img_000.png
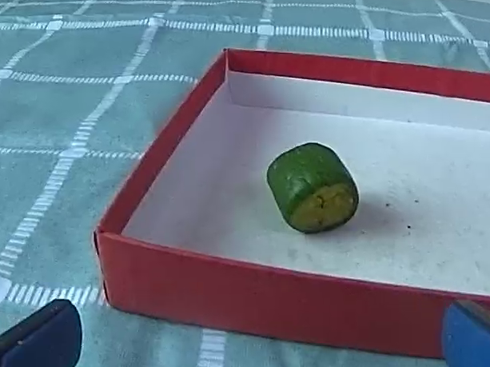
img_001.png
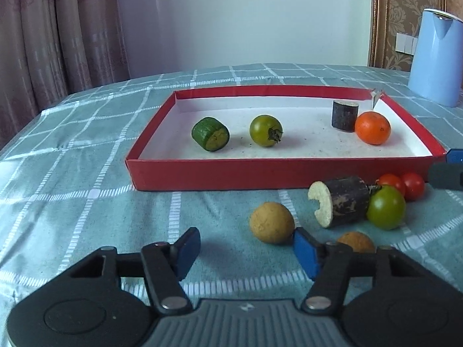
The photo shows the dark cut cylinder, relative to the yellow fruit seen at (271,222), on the right.
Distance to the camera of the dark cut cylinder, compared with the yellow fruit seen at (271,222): farther.
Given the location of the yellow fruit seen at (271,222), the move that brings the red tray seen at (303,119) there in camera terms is 0.062 meters to the left, 0.103 meters down and 0.169 meters back.
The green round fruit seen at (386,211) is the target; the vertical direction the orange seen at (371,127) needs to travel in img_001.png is down.
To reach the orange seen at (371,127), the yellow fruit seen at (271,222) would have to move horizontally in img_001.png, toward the right.
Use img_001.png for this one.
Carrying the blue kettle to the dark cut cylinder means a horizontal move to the left in the frame.
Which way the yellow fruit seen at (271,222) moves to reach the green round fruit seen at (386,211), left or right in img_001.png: right.
